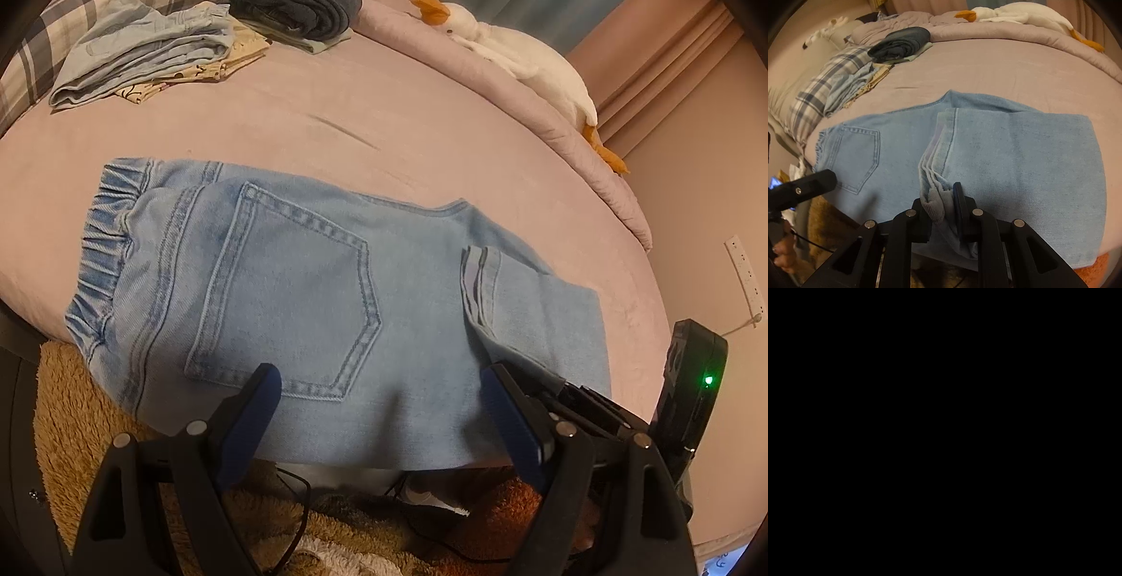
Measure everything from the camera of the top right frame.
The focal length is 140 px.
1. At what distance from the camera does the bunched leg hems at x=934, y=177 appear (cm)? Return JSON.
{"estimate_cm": 12.9}
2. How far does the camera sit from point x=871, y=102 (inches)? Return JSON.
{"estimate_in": 11.6}
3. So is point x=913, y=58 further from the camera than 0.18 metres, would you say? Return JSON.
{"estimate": true}
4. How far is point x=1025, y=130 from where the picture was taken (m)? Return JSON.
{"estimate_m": 0.123}
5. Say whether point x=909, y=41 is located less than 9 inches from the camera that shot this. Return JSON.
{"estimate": false}
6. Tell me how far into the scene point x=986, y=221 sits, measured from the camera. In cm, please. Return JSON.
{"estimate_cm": 6.6}
